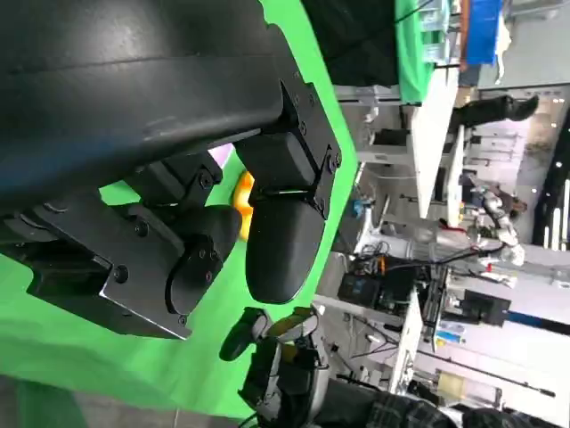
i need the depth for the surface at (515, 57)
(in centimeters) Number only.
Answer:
124.0
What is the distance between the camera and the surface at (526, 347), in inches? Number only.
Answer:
121.2
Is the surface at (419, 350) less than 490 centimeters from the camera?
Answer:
yep
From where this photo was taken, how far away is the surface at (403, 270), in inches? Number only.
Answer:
121.5
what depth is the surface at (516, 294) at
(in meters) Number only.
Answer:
3.238
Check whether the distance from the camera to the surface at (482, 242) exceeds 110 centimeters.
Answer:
yep
